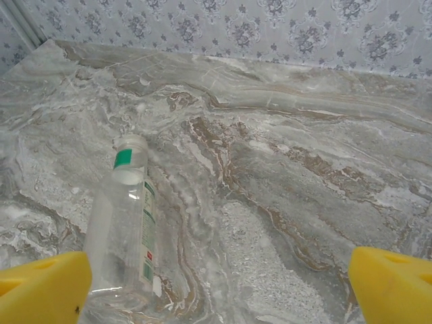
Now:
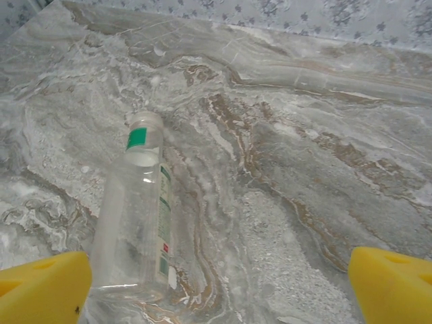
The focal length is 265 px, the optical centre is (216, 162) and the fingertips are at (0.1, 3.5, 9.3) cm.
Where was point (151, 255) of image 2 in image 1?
[137, 266]
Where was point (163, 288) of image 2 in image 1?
[149, 295]
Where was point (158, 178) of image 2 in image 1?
[142, 193]
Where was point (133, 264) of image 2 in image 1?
[121, 276]
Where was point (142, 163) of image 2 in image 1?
[128, 182]
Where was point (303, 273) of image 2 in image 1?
[278, 274]
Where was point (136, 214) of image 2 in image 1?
[123, 229]
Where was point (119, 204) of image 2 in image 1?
[106, 221]
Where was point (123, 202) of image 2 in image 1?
[110, 218]
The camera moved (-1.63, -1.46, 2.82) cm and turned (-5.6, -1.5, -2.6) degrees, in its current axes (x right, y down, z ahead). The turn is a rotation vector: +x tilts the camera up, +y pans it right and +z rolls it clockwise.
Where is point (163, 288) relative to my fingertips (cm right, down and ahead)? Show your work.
In image 1: (149, 295)
Lens distortion: small
Corrected for the turn = (149, 295) rotated by (5.6, 1.5, 2.6) degrees = (154, 260)
Disparity in y = 260 - 288 = -28 px
Pixels from centre = 260 - 162 = 98 px
Depth = (focal length * move down - pixels from centre * move ahead) / disparity = (265 * (-1.46) - 98 * 2.82) / (-28) = (-386.9 - 276.36) / (-28) = -663.26 / (-28) = 23.7 cm
Right of the camera = (x - centre x) * depth / focal length = (163 - 216) * 23.7 / 265 = -4.7 cm
Down from the camera = (y - centre y) * depth / focal length = (288 - 162) * 23.7 / 265 = 11.3 cm
From the fingertips = (right, down, depth) - fingertips = (-4.7, 11.3, 23.7) - (0.1, 3.5, 9.3) = (-4.8, 7.8, 14.4) cm
Would the fingertips close on that exact spot? no
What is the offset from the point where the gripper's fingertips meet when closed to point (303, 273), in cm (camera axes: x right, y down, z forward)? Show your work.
In image 1: (278, 274)
Lens distortion: small
Corrected for the turn = (278, 274) rotated by (5.6, 1.5, 2.6) degrees = (279, 248)
Disparity in y = 248 - 273 = -25 px
Pixels from centre = 248 - 162 = 86 px
Depth = (focal length * move down - pixels from centre * move ahead) / disparity = (265 * (-1.46) - 86 * 2.82) / (-25) = (-386.9 - 242.52) / (-25) = -629.42 / (-25) = 25.2 cm
Right of the camera = (x - centre x) * depth / focal length = (303 - 216) * 25.2 / 265 = 8.3 cm
Down from the camera = (y - centre y) * depth / focal length = (273 - 162) * 25.2 / 265 = 10.6 cm
From the fingertips = (right, down, depth) - fingertips = (8.3, 10.6, 25.2) - (0.1, 3.5, 9.3) = (8.2, 7.1, 15.9) cm
Would the fingertips close on that exact spot? no
